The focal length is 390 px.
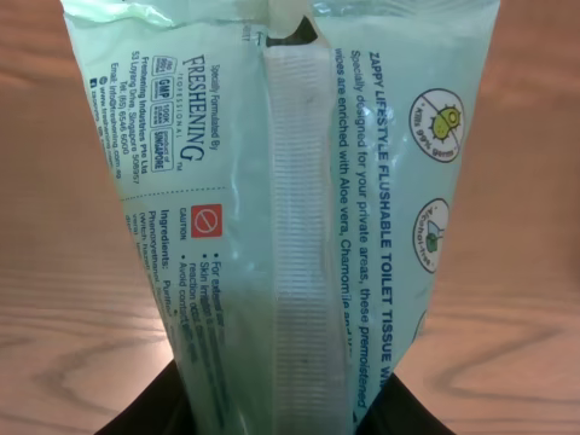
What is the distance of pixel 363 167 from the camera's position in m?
0.07

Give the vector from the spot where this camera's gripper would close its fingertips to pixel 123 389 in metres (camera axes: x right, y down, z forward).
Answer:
(-0.123, 0.099, 0.200)

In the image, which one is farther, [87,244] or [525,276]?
[525,276]

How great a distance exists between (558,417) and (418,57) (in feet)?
1.27

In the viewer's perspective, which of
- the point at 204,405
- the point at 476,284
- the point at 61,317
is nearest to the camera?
the point at 204,405

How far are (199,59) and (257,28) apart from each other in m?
0.01

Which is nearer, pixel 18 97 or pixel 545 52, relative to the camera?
pixel 18 97

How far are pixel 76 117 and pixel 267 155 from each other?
250 millimetres

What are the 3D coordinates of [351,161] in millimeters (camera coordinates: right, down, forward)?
(11, -10, 69)

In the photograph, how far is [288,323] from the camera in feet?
0.21

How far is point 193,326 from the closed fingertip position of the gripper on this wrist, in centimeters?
3.5

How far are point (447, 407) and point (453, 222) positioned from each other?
0.508ft

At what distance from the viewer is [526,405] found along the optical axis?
33.6 centimetres

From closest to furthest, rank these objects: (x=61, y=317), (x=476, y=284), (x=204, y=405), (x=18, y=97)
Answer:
(x=204, y=405) < (x=18, y=97) < (x=61, y=317) < (x=476, y=284)

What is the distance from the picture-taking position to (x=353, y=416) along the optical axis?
0.07 metres

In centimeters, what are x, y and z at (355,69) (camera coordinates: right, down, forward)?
(1.2, -2.8, 7.4)

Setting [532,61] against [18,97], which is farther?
[532,61]

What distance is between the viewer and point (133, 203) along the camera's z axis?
7.0cm

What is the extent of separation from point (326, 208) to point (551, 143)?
0.31 meters

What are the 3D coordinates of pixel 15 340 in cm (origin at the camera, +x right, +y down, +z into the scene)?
(-20.5, 9.2, 28.1)

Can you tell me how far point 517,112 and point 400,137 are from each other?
280mm

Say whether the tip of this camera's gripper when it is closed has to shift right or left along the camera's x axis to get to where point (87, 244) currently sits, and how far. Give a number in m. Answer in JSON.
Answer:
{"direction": "left", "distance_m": 0.141}

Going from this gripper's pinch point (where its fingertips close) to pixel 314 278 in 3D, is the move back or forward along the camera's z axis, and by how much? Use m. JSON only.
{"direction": "back", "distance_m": 0.030}

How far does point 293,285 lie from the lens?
0.07 metres

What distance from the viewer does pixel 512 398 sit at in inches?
13.13

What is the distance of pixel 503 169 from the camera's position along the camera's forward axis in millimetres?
305

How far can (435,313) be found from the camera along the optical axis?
31.5 centimetres
